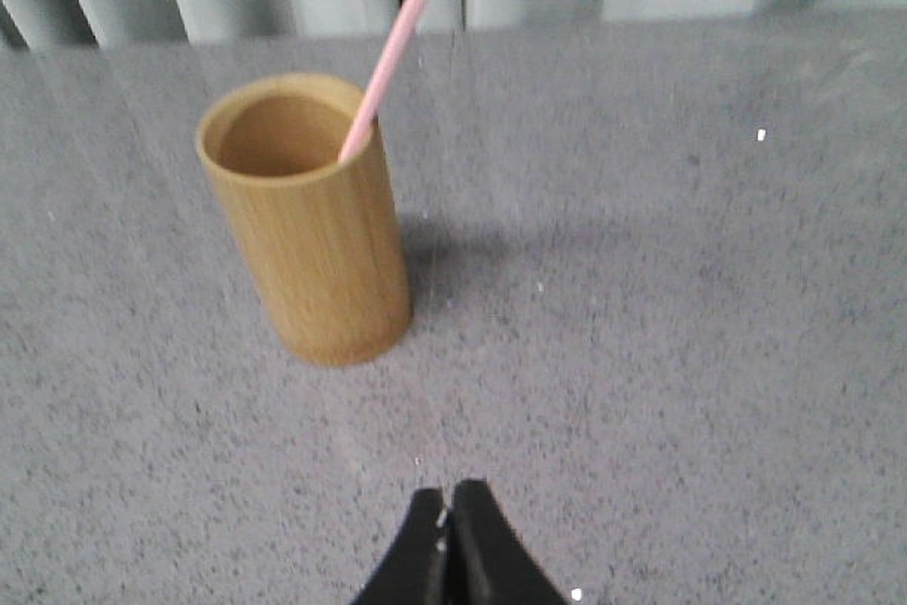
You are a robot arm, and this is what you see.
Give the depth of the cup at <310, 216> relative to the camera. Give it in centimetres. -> Maybe 31.1 cm.
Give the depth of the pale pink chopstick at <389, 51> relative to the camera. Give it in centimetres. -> Maybe 29.1 cm.
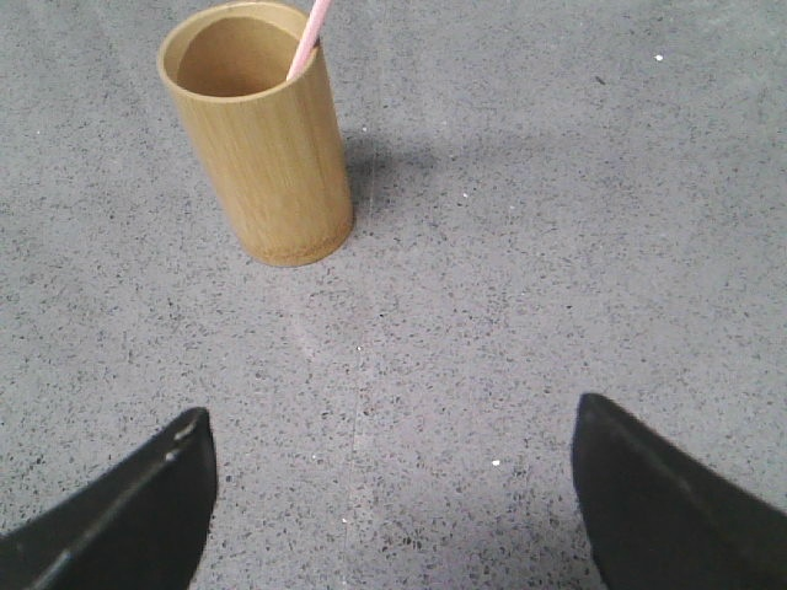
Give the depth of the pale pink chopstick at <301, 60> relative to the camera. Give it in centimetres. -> Maybe 29.0 cm.
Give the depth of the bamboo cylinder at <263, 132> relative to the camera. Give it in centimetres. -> Maybe 28.8 cm.
